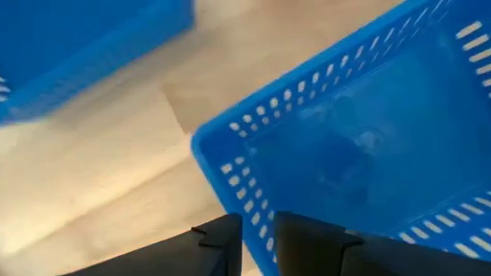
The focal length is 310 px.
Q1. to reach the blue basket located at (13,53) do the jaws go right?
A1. No.

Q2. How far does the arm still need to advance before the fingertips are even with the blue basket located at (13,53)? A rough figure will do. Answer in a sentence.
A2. In the gripper's forward direction, the gap from the tips to the blue basket located at (13,53) measures 5 in.

